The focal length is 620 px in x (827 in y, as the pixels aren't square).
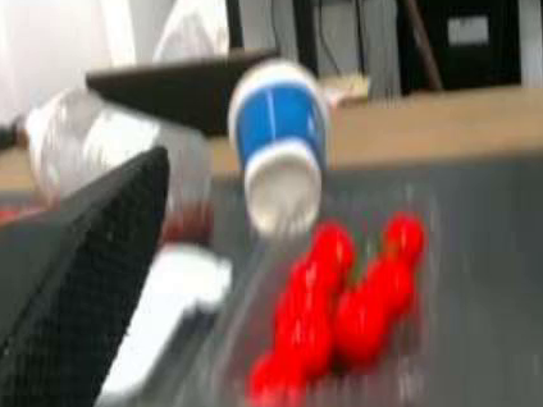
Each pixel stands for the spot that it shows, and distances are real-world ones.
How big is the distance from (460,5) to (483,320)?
245.7 centimetres

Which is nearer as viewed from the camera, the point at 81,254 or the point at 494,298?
the point at 81,254

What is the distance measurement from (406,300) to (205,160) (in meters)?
0.285

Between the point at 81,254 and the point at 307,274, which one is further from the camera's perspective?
the point at 307,274

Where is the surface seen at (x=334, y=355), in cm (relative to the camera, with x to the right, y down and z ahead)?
(3.3, 5.7, 31.9)

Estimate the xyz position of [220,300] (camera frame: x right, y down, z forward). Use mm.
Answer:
(-28, 42, 382)

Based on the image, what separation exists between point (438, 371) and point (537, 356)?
1.95 inches

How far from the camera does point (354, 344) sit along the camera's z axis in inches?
12.15

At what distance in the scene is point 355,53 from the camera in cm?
191.4

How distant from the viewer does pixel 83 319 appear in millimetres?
95

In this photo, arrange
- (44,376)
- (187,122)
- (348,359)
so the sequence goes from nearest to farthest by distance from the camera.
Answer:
(44,376), (348,359), (187,122)

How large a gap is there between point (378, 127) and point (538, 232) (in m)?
0.338

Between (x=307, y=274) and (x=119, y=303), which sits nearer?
(x=119, y=303)

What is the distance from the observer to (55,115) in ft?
1.905

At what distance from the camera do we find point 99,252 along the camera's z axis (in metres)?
0.099

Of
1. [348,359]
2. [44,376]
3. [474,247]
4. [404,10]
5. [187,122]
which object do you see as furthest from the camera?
[404,10]

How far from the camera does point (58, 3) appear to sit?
2.889ft

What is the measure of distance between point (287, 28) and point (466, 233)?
1.080 m

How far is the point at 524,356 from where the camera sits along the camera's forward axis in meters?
0.301

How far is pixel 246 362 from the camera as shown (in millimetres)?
318

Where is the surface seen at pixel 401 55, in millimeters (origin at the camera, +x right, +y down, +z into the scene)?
(608, -517, 2835)

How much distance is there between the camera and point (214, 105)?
796mm

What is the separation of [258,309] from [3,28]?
765 mm
